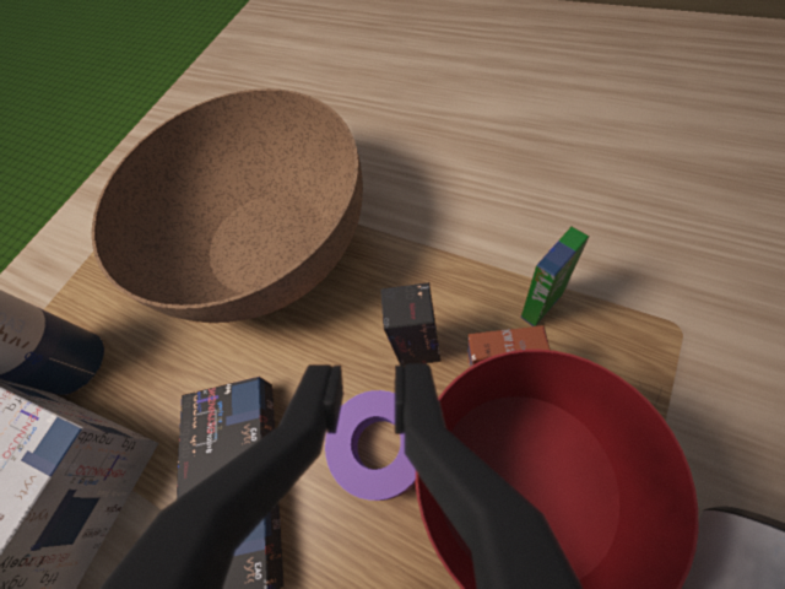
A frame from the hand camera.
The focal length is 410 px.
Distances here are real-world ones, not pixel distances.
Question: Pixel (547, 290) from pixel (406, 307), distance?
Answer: 0.085 metres

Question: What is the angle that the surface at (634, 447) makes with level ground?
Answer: 87°

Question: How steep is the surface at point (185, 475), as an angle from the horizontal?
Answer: 0°

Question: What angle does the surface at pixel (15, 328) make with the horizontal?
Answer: 90°

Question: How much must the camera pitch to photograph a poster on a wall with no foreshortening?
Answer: 62°

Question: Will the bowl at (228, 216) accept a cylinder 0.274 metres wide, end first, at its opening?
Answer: no

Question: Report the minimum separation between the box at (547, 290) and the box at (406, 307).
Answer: 0.061 metres

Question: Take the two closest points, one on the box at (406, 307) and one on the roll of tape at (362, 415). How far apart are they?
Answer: 0.023 metres

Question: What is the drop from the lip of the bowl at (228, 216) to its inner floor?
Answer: 0.073 metres

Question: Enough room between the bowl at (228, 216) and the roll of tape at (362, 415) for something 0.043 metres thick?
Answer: yes

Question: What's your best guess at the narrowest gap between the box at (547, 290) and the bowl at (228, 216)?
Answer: 0.122 metres

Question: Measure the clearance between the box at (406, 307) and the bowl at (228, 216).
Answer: 0.048 metres

